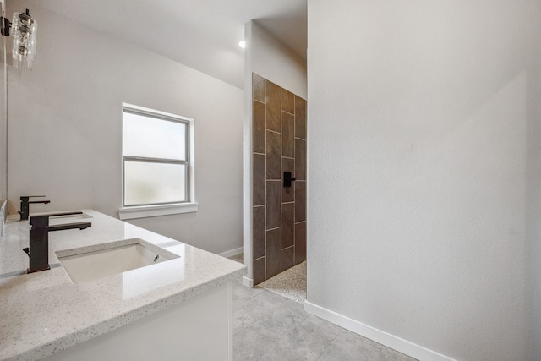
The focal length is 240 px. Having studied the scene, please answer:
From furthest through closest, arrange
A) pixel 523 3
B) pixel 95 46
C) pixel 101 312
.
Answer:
pixel 95 46 > pixel 523 3 > pixel 101 312

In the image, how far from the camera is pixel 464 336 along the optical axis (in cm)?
138

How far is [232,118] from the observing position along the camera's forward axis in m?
3.75

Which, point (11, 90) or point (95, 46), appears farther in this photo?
point (95, 46)

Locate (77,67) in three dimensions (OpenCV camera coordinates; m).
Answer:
(-1.83, -1.08, 2.27)

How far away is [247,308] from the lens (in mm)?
2123

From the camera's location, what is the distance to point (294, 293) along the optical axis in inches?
94.0

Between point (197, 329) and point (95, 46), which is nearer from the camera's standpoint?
point (197, 329)

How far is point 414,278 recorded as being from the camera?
1531 mm

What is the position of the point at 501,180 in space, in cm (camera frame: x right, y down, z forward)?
(124, 0, 129)

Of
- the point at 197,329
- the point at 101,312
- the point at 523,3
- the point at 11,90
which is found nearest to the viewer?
the point at 101,312

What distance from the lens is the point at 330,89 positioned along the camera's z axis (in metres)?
1.91

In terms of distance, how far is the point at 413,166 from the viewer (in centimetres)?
155

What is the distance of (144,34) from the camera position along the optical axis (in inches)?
98.7

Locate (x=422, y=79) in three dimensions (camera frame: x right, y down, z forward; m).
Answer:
(0.96, -0.63, 1.51)

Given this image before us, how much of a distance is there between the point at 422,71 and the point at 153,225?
295cm

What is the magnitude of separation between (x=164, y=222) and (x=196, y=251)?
84.8 inches

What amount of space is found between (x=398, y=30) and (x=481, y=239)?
139cm

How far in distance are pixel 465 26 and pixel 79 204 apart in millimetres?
3281

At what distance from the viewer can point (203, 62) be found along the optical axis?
10.1ft

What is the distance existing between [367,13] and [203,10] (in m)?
1.45

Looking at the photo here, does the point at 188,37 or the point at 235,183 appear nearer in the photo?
the point at 188,37

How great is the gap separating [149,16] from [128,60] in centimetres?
60
